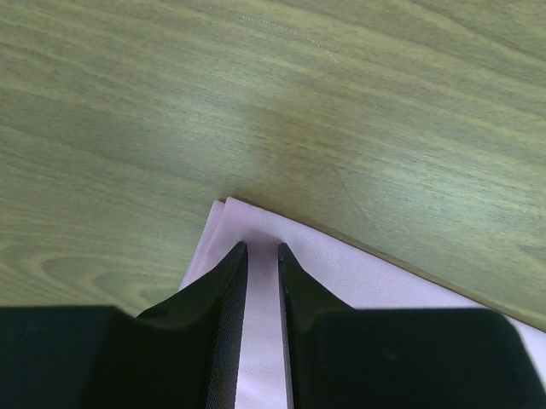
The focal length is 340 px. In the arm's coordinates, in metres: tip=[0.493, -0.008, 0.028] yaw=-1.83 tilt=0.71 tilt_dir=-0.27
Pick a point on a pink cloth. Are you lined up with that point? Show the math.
Pink cloth: at (359, 277)
Going straight down, the gripper lands at: (261, 247)
Gap right in the picture ≈ 0.046 m
Gap up in the picture ≈ -0.015 m
Picture right, in the arm's axes = (cos(yaw), sin(yaw)) = (cos(-1.83), sin(-1.83)) = (-0.256, -0.967)
Picture up, in the arm's axes = (-sin(yaw), cos(yaw)) = (0.967, -0.256)
Move = gap right × picture right + gap up × picture up = 0.046 × (-0.256, -0.967) + (-0.015) × (0.967, -0.256) = (-0.026, -0.041) m
New position = tip + move = (0.493, -0.008) + (-0.026, -0.041) = (0.467, -0.049) m
Length of the move = √((-0.026)² + (-0.041)²) = 0.049 m
Lined up (within 0.02 m)? 0.049 ≥ 0.02, so no
